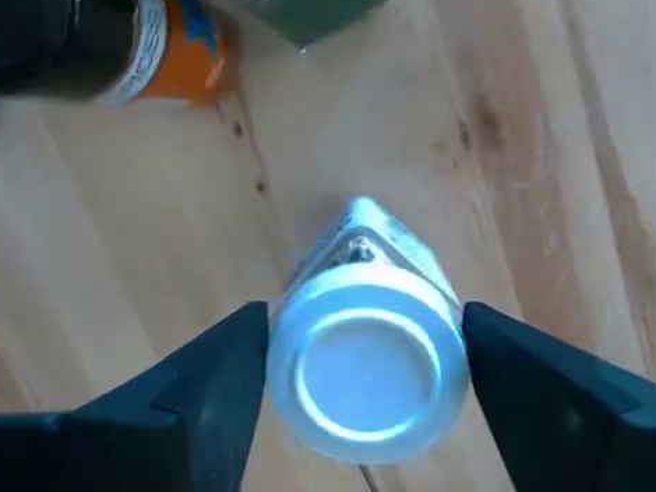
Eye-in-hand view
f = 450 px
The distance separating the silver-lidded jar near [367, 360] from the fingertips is 2.0 cm.
